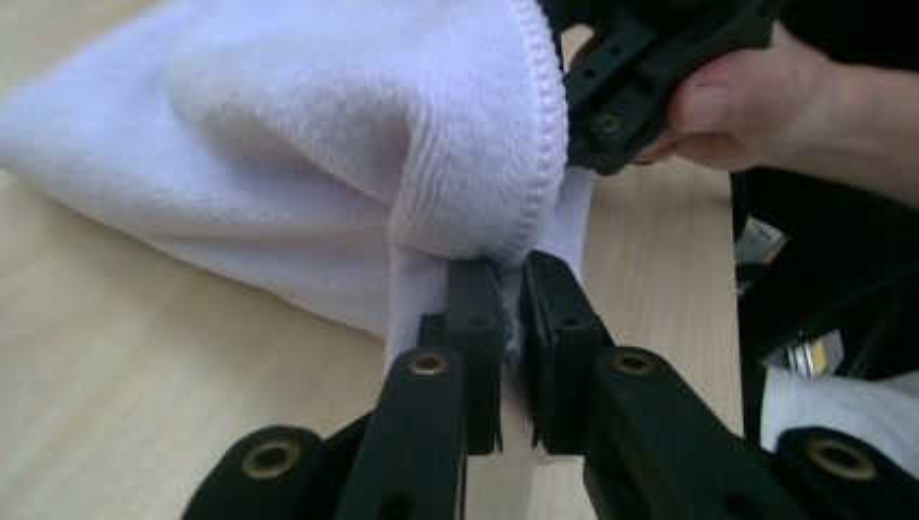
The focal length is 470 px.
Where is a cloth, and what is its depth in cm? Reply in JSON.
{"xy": [326, 139], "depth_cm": 9.9}
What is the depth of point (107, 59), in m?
0.168
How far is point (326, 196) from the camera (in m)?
0.128
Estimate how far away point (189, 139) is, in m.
0.150
